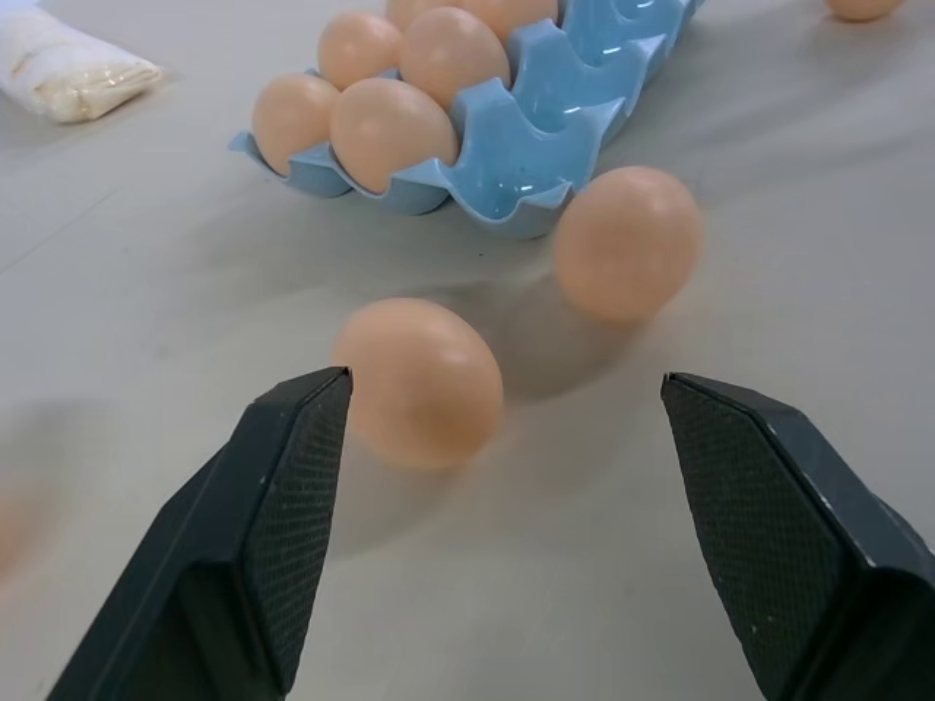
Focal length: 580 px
How wide does the hand have to open to take the egg at 631,234?
About 0.045 m.
